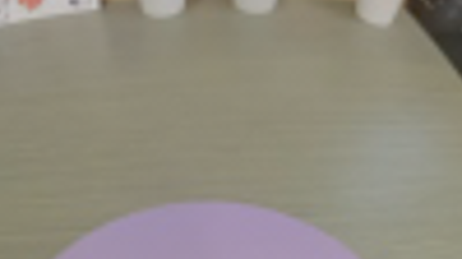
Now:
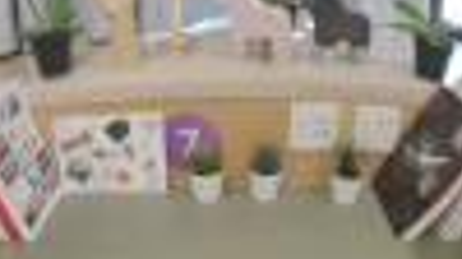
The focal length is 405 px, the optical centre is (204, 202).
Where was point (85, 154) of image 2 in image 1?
out of view
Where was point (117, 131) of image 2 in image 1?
out of view
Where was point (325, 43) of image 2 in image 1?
out of view
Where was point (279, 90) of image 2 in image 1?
out of view
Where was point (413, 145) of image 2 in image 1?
out of view
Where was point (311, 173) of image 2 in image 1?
out of view
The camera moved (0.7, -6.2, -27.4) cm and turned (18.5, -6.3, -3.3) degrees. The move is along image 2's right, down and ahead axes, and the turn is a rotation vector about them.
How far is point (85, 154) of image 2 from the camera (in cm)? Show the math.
Same point in image 1: out of view, so can't triangulate
Estimated depth ≈ 74.4 cm
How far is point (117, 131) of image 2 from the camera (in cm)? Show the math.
Same point in image 1: out of view, so can't triangulate
Estimated depth ≈ 72.1 cm
